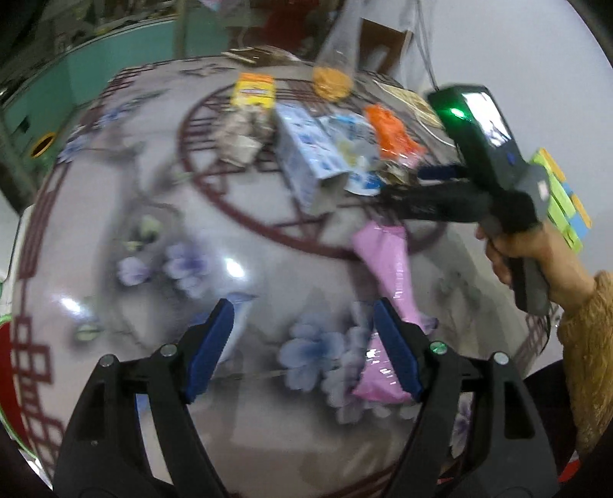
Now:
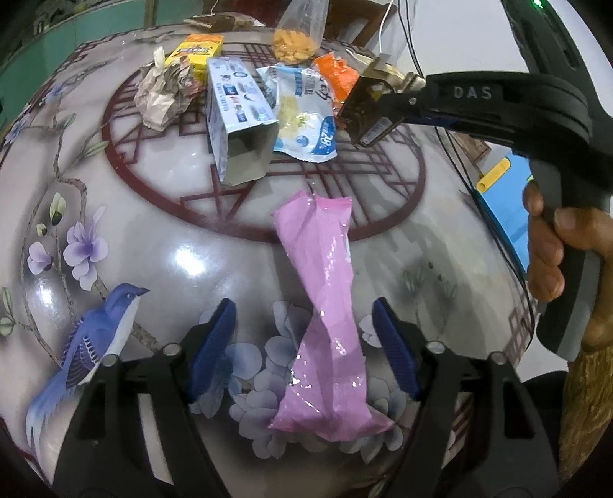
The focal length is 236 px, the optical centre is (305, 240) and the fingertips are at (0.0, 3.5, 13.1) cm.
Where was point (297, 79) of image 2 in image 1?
[351, 128]
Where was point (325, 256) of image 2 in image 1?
[397, 269]
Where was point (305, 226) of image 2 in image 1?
[380, 248]
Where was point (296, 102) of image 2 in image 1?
[350, 146]
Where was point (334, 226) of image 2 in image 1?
[401, 248]
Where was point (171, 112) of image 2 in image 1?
[254, 152]
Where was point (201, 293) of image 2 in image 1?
[299, 297]
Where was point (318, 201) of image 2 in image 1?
[383, 229]
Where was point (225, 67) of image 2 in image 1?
[293, 115]
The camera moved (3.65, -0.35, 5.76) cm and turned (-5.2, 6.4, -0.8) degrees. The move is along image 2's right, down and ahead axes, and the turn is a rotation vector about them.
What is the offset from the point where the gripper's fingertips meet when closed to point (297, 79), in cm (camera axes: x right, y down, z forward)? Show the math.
In image 1: (351, 128)
Lens distortion: too large to triangulate
Estimated depth: about 18.0 cm
Right of the camera: about -0.7 cm
Down from the camera: about -14.7 cm
Offset = (right, down, depth) - fingertips = (-0.7, -14.7, 18.0) - (0.0, 3.5, 13.1) = (-0.7, -18.2, 4.9) cm
Between the fingers? no
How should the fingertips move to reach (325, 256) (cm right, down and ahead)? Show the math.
In image 1: (397, 269)
Lens distortion: too large to triangulate
Estimated depth: about 11.1 cm
Right of the camera = (x - centre x) * depth / focal length = (325 - 305) * 11.1 / 236 = 0.9 cm
Down from the camera = (y - centre y) * depth / focal length = (256 - 240) * 11.1 / 236 = 0.8 cm
Offset = (right, down, depth) - fingertips = (0.9, 0.8, 11.1) - (0.0, 3.5, 13.1) = (0.9, -2.7, -2.0) cm
Between the fingers? no
